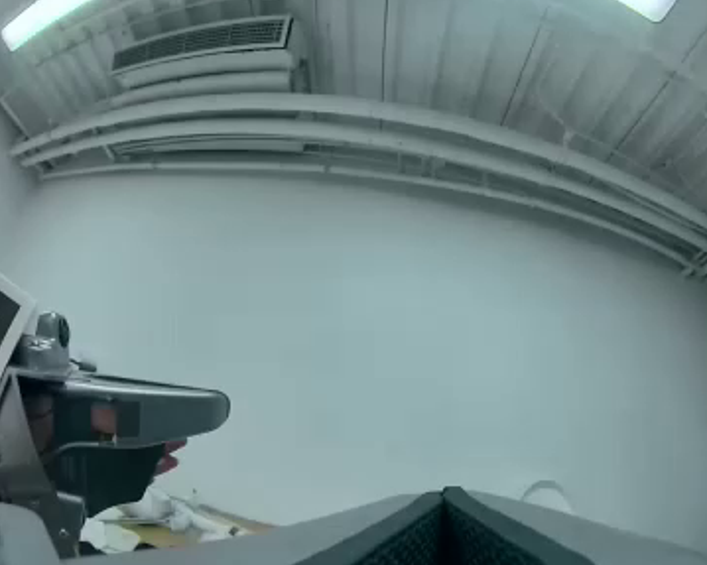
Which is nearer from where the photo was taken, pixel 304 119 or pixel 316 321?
pixel 316 321

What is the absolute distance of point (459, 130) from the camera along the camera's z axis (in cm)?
132.3

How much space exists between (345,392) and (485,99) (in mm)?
1685

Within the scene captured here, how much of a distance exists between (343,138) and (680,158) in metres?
1.968

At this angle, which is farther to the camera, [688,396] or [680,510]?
[688,396]

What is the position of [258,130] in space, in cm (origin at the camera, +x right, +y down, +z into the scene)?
(-53.2, -82.2, 162.5)

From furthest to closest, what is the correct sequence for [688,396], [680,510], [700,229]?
[700,229]
[688,396]
[680,510]

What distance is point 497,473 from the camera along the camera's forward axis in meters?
0.977

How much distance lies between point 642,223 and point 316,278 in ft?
6.784

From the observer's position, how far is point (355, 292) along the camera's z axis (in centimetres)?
146.2

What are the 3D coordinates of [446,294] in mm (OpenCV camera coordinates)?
(448, 50, 1411)

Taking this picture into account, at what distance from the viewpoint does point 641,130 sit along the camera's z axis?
113.0cm

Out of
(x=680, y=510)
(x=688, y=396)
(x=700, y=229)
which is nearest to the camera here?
(x=680, y=510)

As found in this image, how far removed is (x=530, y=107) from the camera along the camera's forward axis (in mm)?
1376

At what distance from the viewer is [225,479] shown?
1.103 m

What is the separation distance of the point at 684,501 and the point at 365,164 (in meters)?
2.727

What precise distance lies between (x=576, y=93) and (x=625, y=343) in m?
1.413

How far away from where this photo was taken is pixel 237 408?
49.07 inches

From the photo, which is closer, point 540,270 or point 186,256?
point 540,270

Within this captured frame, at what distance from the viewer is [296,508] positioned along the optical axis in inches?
39.99

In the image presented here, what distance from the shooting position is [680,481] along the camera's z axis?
2.379 ft

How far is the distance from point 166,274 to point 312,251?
83.4 centimetres

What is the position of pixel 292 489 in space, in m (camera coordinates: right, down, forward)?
(-0.293, 0.816, 1.056)
